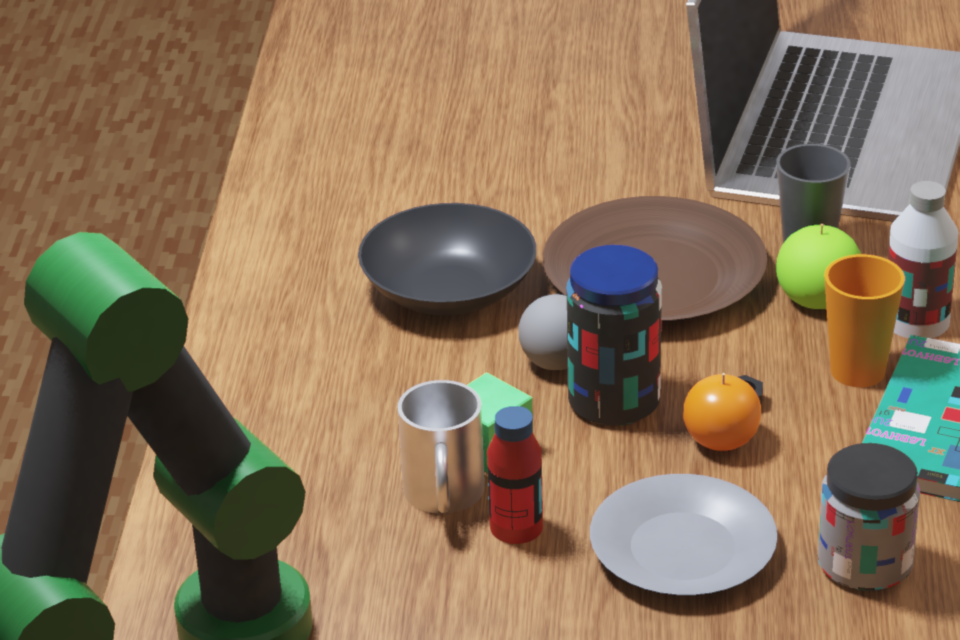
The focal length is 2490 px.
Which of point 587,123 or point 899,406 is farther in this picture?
point 587,123

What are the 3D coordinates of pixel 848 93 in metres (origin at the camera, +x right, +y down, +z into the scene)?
(0.378, -0.232, 2.552)

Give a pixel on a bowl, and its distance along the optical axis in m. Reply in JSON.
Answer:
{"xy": [447, 257], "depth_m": 2.340}

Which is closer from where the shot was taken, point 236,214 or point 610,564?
point 610,564

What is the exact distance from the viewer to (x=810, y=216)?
7.500 ft

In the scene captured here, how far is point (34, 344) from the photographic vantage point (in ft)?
12.27

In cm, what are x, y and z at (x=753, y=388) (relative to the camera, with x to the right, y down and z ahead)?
(23.6, 5.9, 214.8)

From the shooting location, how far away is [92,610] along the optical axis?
1.66m

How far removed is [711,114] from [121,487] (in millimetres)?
1357

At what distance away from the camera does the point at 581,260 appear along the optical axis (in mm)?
2087

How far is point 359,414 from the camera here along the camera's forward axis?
2154 millimetres

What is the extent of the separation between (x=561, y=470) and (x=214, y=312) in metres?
0.40

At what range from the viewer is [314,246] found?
2.37 meters

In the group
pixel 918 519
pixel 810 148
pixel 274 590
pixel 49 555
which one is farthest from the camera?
pixel 810 148

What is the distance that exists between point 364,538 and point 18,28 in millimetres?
2743

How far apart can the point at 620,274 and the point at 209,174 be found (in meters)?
2.14

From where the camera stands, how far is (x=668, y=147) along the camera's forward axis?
250.1 centimetres

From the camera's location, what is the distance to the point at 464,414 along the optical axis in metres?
2.06
